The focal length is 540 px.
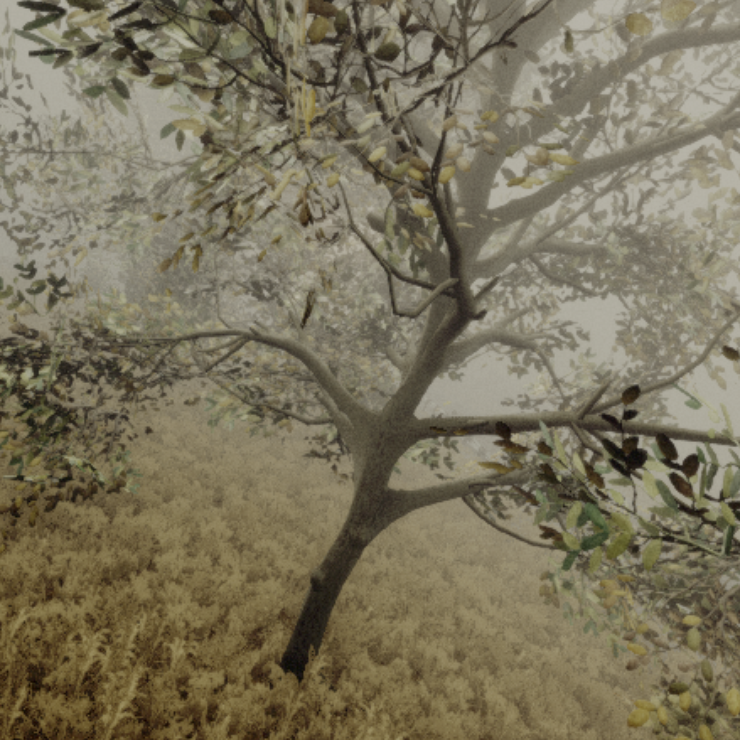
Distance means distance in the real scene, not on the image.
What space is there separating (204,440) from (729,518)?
12.7 m

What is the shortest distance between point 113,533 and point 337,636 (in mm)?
3779

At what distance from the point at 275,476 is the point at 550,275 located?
8532mm

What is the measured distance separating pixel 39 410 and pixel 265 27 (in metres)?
5.41

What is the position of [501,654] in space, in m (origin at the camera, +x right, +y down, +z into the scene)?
(2.01, 4.50, 8.79)

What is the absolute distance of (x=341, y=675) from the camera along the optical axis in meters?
7.07

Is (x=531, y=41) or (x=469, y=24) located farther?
(x=531, y=41)

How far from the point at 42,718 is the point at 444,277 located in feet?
20.7

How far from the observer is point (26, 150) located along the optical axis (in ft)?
21.8

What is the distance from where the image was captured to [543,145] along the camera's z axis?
2.28 metres

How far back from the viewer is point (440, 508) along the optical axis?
15.7 metres

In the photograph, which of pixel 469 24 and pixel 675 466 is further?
pixel 675 466

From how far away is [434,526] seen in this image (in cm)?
1379

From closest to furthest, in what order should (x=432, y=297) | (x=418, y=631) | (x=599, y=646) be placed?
1. (x=432, y=297)
2. (x=418, y=631)
3. (x=599, y=646)

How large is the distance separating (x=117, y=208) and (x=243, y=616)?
6724 millimetres

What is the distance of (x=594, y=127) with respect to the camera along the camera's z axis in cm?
636

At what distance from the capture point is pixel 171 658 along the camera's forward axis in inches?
238

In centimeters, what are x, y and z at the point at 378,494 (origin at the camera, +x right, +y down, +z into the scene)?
(7, 156, 677)

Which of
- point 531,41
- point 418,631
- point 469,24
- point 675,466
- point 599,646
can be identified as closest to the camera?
point 469,24

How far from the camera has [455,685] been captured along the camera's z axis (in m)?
7.64

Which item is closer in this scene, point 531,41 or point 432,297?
point 432,297

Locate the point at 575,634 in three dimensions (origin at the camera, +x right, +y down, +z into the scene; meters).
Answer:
(3.78, 4.99, 10.66)
